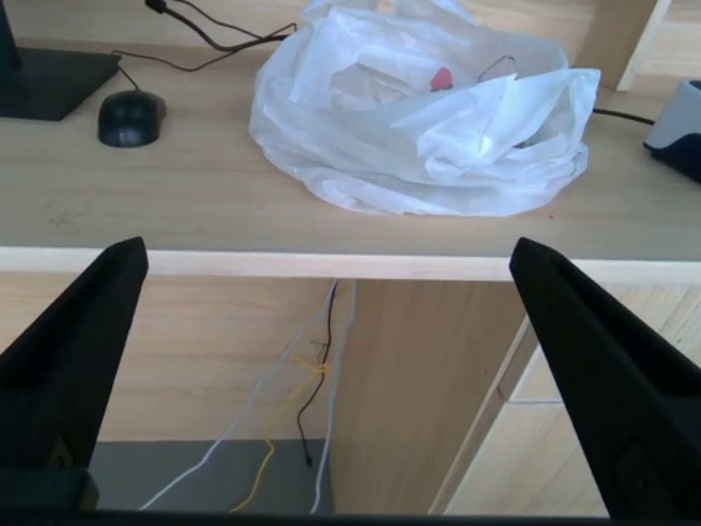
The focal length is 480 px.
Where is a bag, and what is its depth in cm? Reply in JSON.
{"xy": [424, 108], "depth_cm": 31.3}
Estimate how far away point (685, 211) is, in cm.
38.5
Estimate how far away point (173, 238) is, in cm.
30.1
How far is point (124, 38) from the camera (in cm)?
66.9
